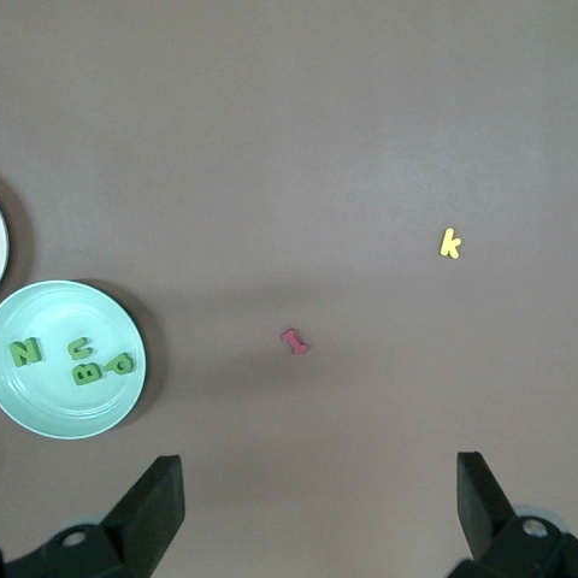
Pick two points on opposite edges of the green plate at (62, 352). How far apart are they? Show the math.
Physical size ≈ 19.7 cm
Opposite edges: (63, 281), (63, 437)
Size in the image = 437 - 281 = 156 px
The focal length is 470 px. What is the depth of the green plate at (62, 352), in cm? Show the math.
Depth = focal length · physical size / size in the image = 470 · 19.7 / 156 = 59.4 cm
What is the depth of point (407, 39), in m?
0.544
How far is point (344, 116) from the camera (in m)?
0.555
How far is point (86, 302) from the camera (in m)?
0.571
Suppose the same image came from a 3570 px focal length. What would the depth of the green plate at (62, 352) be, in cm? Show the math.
Depth = focal length · physical size / size in the image = 3570 · 19.7 / 156 = 450.8 cm
